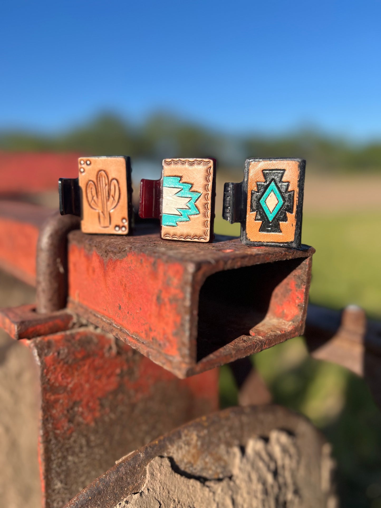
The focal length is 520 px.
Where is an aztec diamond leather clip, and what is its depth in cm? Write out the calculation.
Pixel: (268, 202)
Edge pixels: (260, 245), (276, 158)
Size in pixels = √((276 - 260)² + (245 - 158)²) = 88 px
Real size ≈ 6.2 cm
Depth = focal length · real size / size in pixels = 520 · 6.2 / 88 = 36.6 cm
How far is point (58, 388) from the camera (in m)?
0.438
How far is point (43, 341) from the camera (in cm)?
43.7
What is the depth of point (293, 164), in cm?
36.3
